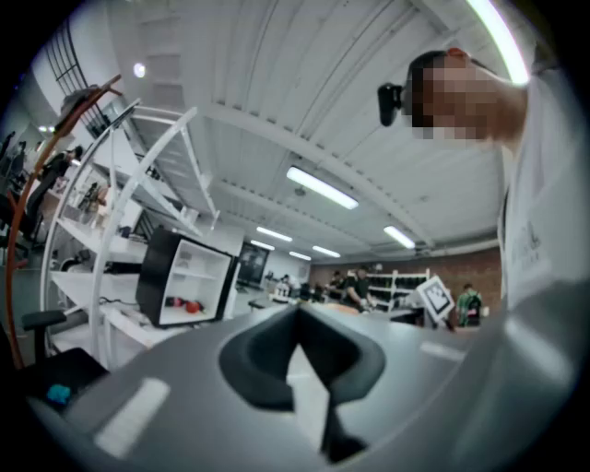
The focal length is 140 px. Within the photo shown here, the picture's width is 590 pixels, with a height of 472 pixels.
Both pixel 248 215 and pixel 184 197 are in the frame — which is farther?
pixel 248 215

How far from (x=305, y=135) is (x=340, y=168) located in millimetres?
641

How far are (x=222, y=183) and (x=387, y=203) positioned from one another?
3.498 meters

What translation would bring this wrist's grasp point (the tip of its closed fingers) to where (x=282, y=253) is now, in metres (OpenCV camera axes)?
(-0.564, 0.609, 5.429)

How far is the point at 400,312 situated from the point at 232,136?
2528 millimetres

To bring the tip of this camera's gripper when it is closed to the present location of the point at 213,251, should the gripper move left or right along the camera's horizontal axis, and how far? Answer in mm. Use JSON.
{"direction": "left", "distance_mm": 486}

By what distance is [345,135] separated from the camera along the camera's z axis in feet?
4.627

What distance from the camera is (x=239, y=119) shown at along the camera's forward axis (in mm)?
1316

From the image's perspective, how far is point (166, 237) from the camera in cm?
54.2

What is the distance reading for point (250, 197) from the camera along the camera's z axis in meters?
3.185

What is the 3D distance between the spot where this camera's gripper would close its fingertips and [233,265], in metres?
0.884

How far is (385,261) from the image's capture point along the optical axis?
4.372 metres

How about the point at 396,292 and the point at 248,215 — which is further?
the point at 248,215

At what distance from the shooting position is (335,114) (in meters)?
1.178

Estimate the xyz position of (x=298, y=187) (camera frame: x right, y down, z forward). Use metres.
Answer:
(0.037, -0.970, 2.649)

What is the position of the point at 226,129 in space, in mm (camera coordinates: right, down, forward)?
(-1024, -1571, 1608)

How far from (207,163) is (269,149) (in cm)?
112.2

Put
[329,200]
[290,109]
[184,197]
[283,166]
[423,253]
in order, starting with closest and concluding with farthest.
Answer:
1. [290,109]
2. [184,197]
3. [283,166]
4. [329,200]
5. [423,253]

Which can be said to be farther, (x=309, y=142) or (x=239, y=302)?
(x=239, y=302)

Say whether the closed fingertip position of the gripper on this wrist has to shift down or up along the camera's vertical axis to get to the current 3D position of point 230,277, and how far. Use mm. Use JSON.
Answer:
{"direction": "down", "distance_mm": 220}

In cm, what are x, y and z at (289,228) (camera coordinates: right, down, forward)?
(-25.7, -29.7, 481.6)

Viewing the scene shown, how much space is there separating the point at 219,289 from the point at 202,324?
0.809ft

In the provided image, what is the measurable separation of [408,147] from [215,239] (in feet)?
19.556

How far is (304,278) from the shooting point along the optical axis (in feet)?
18.882

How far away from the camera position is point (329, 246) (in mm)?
5430

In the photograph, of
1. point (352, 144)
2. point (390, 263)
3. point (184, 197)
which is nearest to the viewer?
point (352, 144)

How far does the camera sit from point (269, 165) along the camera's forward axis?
2228 millimetres
